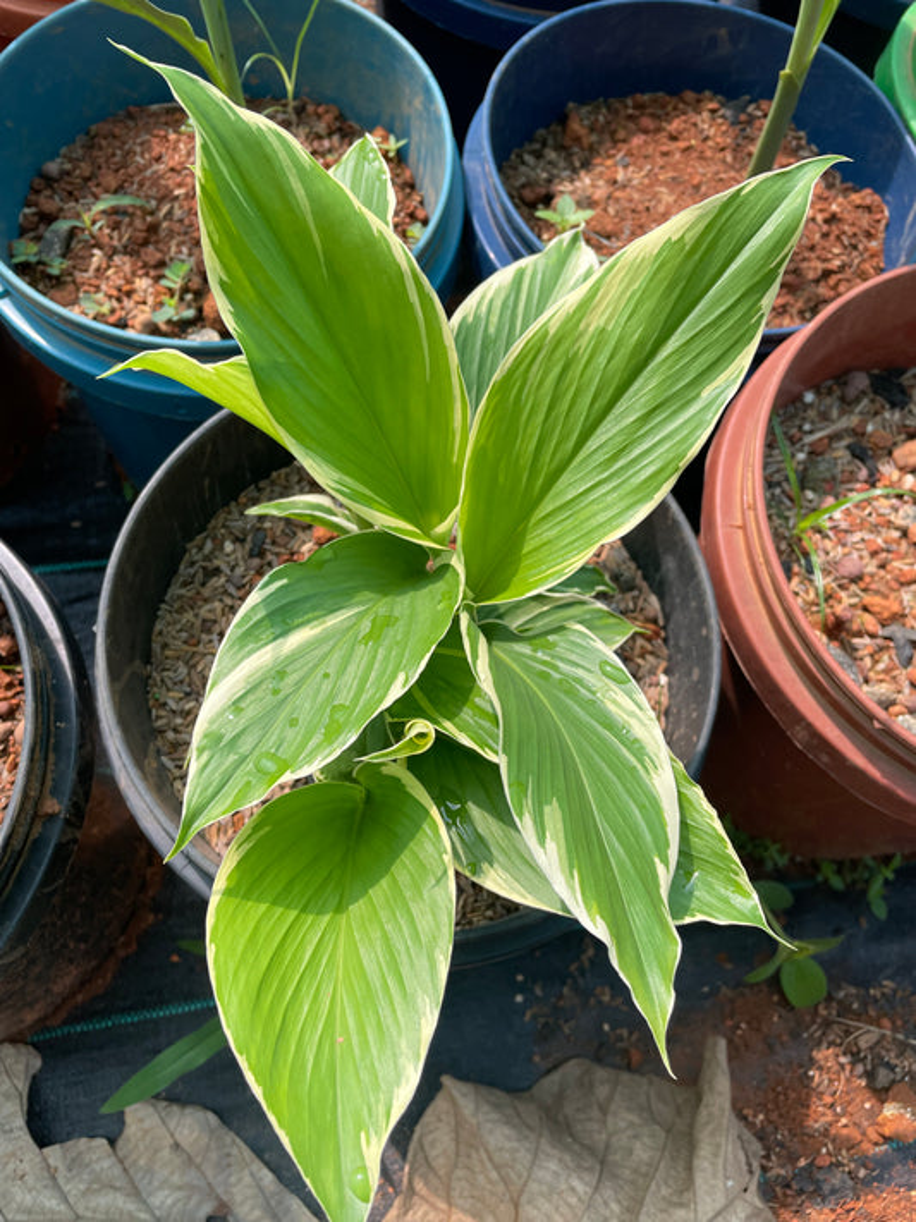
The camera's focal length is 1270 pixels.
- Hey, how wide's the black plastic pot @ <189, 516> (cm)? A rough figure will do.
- 28 centimetres
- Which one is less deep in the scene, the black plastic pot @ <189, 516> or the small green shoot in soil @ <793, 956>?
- The black plastic pot
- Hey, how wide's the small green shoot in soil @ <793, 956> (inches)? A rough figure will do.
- 2 inches
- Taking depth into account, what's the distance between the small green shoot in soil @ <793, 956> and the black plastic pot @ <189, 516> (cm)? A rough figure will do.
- 42 centimetres
